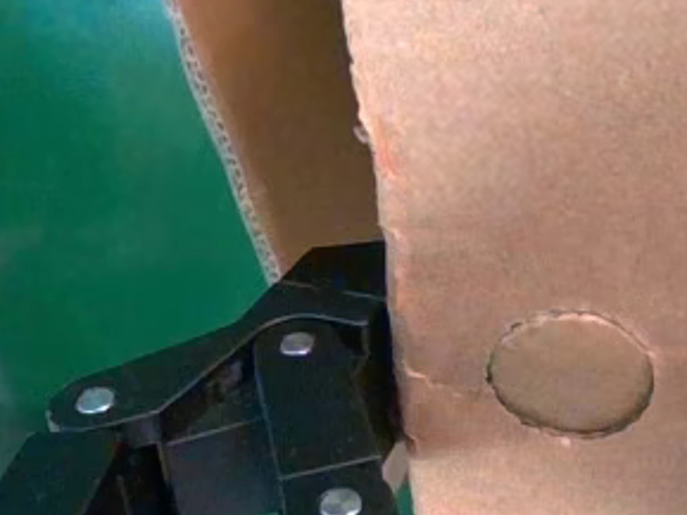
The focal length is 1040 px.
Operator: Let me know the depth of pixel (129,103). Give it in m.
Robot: about 1.381 m
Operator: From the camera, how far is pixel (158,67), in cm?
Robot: about 133.5 cm
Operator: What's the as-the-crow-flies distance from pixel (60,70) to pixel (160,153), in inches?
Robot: about 6.4 in
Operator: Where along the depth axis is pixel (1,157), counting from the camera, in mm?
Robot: about 1508 mm
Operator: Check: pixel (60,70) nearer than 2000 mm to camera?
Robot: yep
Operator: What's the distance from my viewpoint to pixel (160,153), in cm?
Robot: about 140.8 cm
